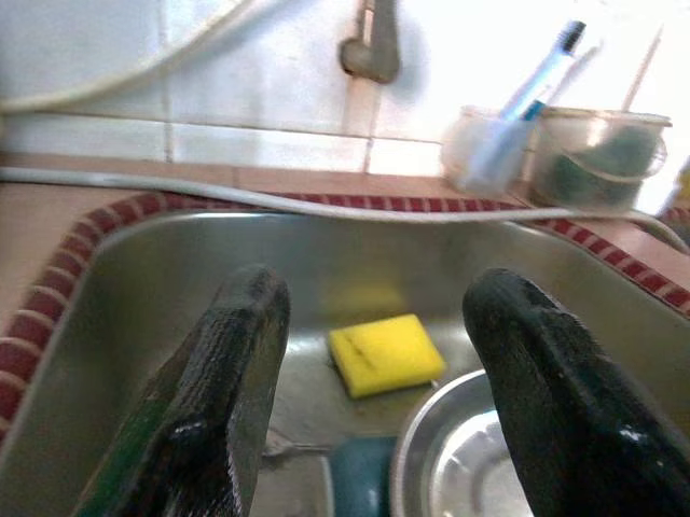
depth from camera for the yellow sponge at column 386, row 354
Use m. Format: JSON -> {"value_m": 0.398}
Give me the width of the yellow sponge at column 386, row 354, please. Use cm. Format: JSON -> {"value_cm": 6.5}
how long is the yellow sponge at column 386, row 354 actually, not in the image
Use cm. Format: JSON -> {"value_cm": 9.3}
